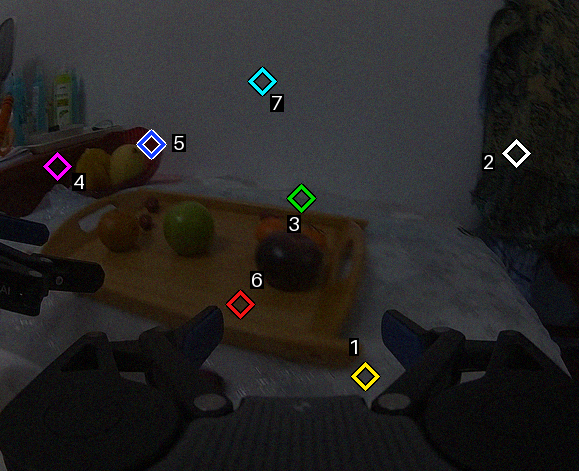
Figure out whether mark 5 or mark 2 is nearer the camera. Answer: mark 2
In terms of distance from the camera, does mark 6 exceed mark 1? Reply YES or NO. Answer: YES
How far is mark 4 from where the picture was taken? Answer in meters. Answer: 0.546 metres
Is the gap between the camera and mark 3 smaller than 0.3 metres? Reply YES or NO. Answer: NO
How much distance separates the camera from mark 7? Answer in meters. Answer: 0.662 metres
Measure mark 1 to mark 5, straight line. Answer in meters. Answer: 0.631 metres
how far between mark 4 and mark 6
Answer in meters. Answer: 0.585 metres
